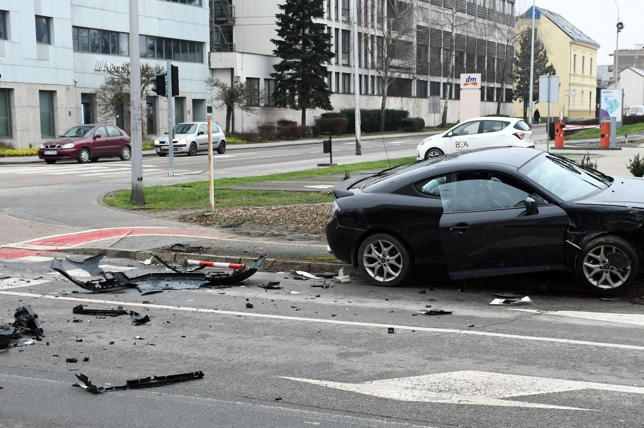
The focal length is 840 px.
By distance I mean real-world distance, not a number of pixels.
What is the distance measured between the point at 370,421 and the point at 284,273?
19.8ft

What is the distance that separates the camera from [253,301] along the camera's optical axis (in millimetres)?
9452

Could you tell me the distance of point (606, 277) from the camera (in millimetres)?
8969

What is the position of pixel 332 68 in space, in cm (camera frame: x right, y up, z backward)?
(93, 1297, -7530)

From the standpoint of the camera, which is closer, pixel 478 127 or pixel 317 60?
pixel 478 127

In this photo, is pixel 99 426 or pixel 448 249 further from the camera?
pixel 448 249

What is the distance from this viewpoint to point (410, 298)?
9.46m

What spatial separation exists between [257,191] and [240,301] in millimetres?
11742

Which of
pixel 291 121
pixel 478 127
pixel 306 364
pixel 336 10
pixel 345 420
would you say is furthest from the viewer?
pixel 336 10

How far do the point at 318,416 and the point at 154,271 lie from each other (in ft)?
21.3

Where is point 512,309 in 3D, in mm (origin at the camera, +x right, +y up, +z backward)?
(1995, -1000, -8767)

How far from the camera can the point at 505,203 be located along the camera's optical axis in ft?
30.8

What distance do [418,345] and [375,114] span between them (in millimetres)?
67723

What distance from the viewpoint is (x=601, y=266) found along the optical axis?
29.3 ft

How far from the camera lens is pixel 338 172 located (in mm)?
27321

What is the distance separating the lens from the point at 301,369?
258 inches

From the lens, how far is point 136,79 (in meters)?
18.9

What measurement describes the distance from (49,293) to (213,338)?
3.26 m

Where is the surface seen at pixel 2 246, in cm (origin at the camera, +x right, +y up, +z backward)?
(-527, -53, -1405)

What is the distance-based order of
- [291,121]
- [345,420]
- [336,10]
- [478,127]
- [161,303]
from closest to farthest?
[345,420] < [161,303] < [478,127] < [291,121] < [336,10]

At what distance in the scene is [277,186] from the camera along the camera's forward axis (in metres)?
22.4

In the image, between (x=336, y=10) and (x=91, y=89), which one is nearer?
(x=91, y=89)

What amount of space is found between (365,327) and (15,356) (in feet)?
10.2
